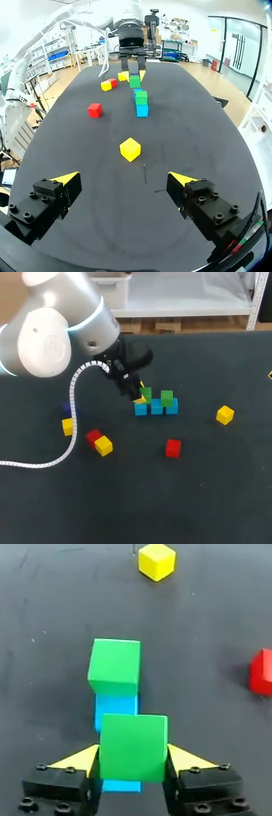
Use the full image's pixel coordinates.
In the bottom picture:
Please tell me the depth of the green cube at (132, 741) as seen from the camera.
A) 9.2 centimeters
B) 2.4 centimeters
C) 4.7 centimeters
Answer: A
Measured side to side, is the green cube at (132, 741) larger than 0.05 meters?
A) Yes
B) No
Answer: B
